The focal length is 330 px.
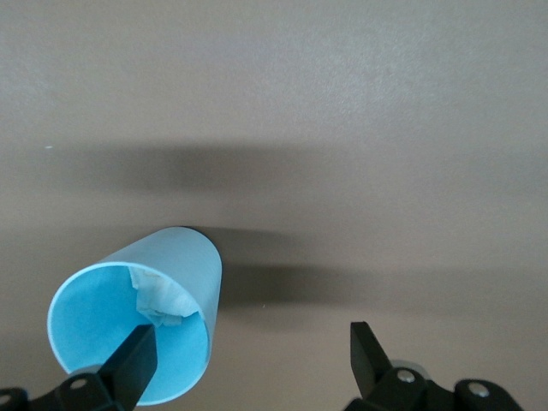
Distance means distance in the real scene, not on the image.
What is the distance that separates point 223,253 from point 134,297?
64 mm

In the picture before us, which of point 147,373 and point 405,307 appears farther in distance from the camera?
point 405,307

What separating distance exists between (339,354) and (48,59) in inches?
10.73

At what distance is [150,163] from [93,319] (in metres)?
0.10

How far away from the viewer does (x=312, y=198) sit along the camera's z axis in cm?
21.3

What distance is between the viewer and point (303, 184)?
8.28 inches

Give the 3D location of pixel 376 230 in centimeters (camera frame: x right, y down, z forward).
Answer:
(6.5, 1.6, 21.6)

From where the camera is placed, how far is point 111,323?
0.19 meters

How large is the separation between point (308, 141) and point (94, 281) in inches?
5.78

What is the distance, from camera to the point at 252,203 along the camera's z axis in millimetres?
215

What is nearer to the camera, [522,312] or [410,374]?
[410,374]

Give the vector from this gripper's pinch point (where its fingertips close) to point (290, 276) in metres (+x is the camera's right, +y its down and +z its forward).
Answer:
(0.021, -0.012, 0.064)

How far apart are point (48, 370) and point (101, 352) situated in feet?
0.42

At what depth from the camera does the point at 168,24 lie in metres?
0.19

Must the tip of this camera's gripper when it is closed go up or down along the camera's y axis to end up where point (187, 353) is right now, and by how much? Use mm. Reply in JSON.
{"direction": "down", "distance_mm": 21}

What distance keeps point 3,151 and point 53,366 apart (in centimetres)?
16.7

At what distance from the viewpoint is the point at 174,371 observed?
17.1cm

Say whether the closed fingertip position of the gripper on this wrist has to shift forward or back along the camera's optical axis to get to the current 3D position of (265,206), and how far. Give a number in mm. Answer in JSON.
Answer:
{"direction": "forward", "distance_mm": 51}

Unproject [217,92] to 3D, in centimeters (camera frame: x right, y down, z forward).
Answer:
(-3.5, -6.8, 19.8)

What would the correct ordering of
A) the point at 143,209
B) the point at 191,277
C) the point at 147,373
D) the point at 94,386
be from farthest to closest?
the point at 143,209
the point at 191,277
the point at 147,373
the point at 94,386

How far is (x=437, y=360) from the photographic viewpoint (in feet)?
0.79

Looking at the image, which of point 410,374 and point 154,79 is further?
point 154,79

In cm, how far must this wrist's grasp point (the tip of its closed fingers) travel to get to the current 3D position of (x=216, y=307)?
2.9

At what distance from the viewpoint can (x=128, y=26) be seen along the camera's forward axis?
19.1 centimetres

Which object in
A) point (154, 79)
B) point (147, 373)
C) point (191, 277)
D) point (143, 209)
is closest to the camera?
point (147, 373)

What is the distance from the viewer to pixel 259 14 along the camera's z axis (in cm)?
18.6

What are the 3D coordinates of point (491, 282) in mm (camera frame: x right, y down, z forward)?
(146, 51, 222)
